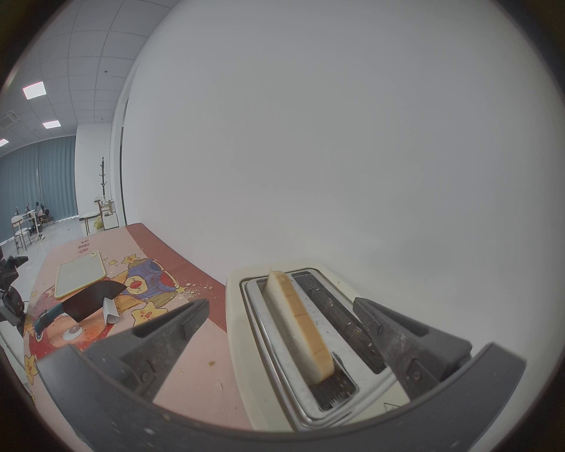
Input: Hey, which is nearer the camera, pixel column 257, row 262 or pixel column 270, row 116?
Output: Pixel column 270, row 116
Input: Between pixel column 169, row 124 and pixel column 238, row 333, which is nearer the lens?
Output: Pixel column 238, row 333
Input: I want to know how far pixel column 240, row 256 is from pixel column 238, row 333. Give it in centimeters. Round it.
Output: 21 centimeters
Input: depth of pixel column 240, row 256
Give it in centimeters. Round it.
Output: 30 centimeters
